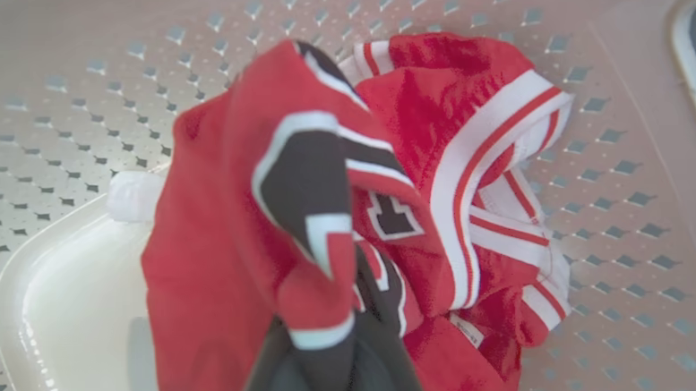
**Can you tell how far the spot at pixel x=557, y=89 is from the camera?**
6.0 inches.

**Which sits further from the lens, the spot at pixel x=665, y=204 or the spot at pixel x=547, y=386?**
The spot at pixel x=547, y=386.

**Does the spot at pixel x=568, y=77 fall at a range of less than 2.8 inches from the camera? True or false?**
False.

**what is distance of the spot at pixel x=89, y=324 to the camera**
8.5 inches.

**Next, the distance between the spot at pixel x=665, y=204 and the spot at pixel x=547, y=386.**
3.9 inches.

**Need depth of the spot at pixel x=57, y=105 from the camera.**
5.2 inches.

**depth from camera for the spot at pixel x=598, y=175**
6.4 inches.

